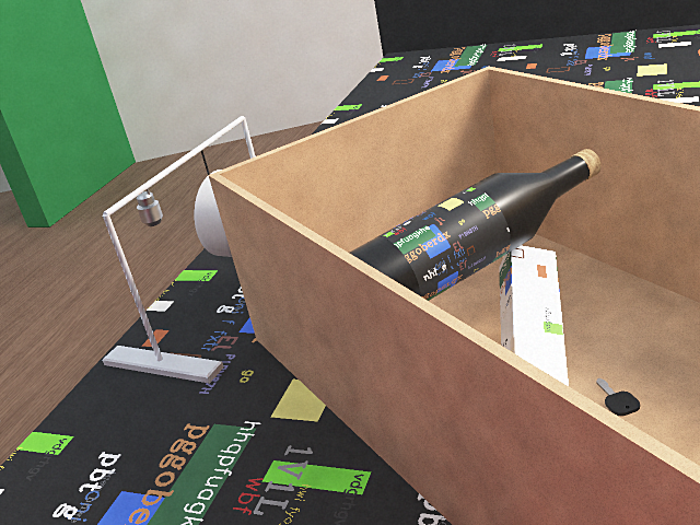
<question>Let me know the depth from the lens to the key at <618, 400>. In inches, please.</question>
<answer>28.1 inches</answer>
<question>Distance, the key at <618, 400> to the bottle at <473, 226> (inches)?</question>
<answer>8.4 inches</answer>
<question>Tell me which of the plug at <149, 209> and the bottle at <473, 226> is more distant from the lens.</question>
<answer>The plug</answer>
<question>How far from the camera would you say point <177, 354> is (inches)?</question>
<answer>35.7 inches</answer>
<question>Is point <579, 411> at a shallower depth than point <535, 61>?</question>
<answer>Yes</answer>
